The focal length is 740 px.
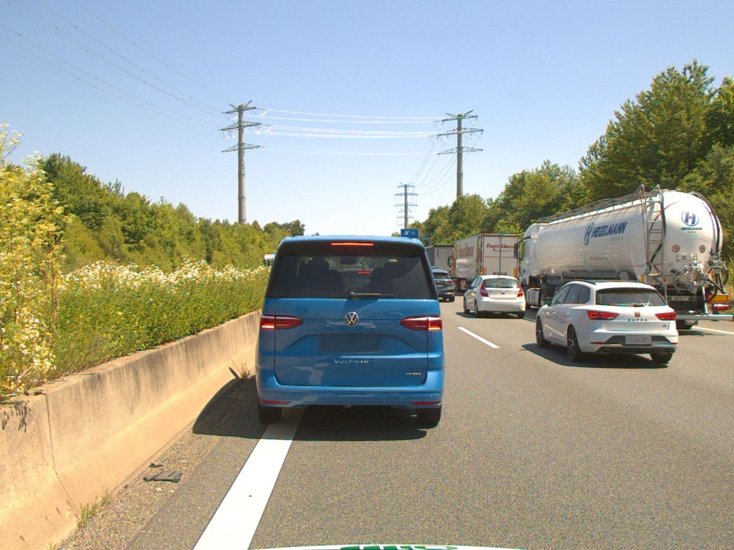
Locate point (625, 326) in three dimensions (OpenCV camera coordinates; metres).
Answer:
(4.34, 0.82, 12.52)

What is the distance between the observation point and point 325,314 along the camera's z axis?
272 inches

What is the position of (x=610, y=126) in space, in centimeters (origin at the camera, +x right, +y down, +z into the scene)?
(2019, -1177, 6147)

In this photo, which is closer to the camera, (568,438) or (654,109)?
(568,438)

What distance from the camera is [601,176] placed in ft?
189

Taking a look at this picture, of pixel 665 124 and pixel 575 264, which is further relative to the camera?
pixel 665 124

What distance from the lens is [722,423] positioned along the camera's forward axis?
7.82 meters

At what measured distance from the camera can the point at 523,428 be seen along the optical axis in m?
7.48

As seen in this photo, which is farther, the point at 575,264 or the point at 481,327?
the point at 575,264

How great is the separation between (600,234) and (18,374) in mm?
21411

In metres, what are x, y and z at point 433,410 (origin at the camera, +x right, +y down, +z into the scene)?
(0.66, 1.28, 7.32)

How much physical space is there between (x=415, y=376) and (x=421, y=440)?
1.85 feet

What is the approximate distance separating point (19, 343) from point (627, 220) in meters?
19.7

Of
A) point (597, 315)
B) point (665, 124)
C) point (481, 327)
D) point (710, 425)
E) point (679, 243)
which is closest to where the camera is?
point (710, 425)

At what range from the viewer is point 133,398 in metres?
6.01

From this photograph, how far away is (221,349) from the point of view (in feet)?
31.7

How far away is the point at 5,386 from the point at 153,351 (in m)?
2.81

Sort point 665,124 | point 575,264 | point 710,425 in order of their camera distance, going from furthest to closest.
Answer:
point 665,124
point 575,264
point 710,425

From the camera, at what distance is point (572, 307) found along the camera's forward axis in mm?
13941

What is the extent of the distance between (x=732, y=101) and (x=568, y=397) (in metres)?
47.5

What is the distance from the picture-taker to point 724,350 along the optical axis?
15.6 meters

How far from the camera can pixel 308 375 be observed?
693cm

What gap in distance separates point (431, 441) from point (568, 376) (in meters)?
5.00
